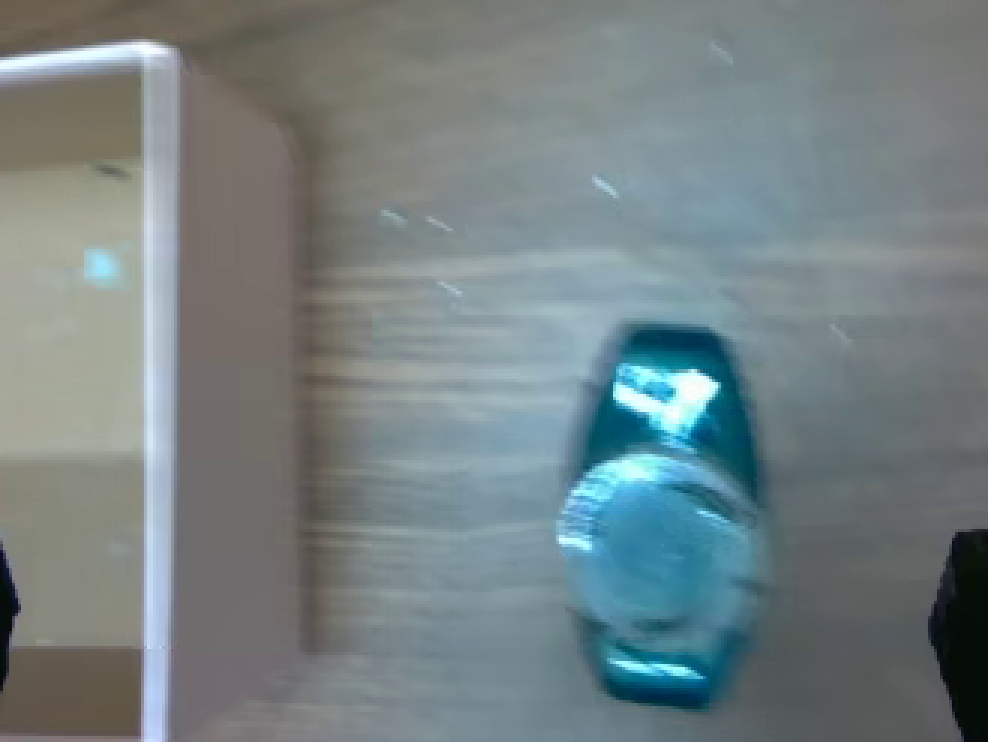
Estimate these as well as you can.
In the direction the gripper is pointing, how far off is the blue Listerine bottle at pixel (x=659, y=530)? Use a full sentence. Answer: Depth-wise, along the approach, the blue Listerine bottle at pixel (x=659, y=530) lies in front of the fingers by 4.5 cm.
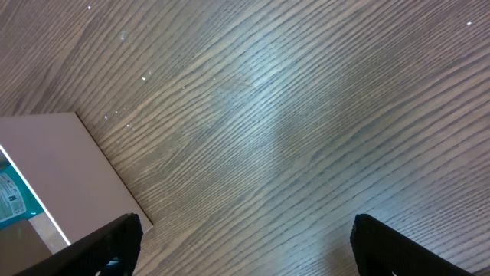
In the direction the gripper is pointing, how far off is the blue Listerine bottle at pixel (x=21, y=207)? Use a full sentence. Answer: Depth-wise, along the approach, the blue Listerine bottle at pixel (x=21, y=207) lies in front of the fingers by 17.2 cm.
